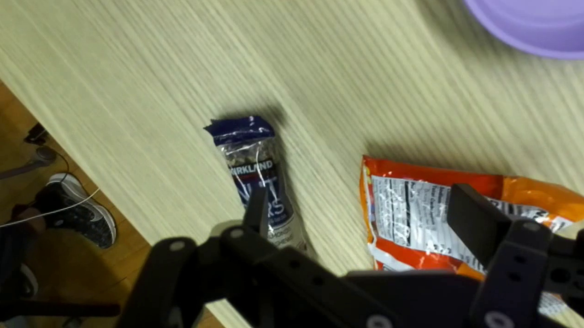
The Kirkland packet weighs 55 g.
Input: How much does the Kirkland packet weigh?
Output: 55 g
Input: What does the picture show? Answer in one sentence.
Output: A black gripper is over a pale table holding two snack packets and part of a round container, with someone's shoe visible on the floor below.
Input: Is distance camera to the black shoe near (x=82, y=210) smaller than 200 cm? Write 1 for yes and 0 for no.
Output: 1
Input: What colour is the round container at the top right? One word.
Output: Purple
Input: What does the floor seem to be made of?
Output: Wood or wood-look flooring
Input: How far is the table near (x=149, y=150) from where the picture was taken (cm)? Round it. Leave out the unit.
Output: 25
